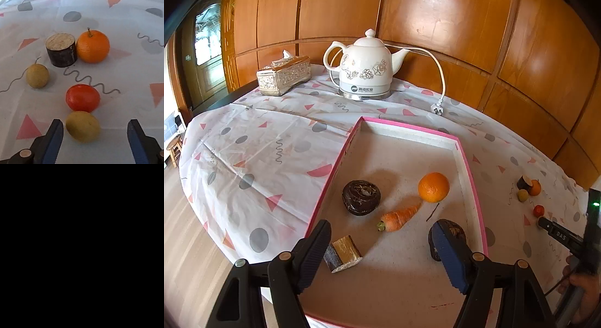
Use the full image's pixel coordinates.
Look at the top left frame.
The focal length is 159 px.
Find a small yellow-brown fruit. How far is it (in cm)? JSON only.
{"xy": [37, 76], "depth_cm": 15.7}
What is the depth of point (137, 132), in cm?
9.5
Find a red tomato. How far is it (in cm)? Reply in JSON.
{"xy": [83, 97], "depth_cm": 13.6}
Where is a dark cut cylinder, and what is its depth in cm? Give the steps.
Position in the image: (61, 50)
Opposite edges: (47, 53), (76, 47)
Span in the image = √((76 - 47)² + (53 - 47)²) = 30 px
Real span ≈ 3.3 cm
Distance = focal length · real span / span in the image = 159 · 3.3 / 30 = 17.5 cm
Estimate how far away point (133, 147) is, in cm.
9.4
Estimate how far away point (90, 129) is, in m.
0.120
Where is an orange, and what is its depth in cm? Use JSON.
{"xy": [93, 46], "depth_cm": 16.8}
